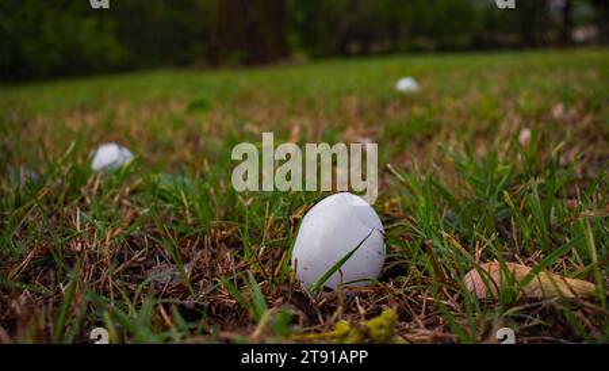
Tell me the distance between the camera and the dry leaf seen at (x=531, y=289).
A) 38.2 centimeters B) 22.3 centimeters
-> A
